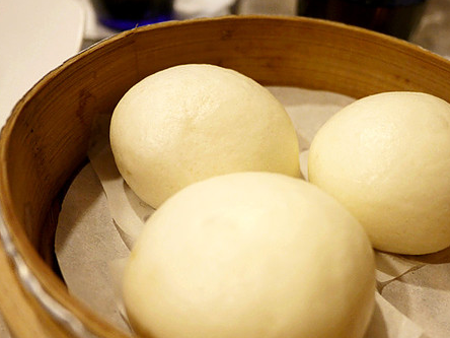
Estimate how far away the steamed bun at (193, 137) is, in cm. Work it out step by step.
Edge pixels: (111, 149), (286, 111)
Actual size ≈ 6.5 cm
Size in pixels = √((286 − 111)² + (149 − 111)²) = 179 px
Focal length ≈ 490 px
Depth = focal length × actual size ÷ size in pixels = 490 × 6.5 ÷ 179 = 17.8 cm
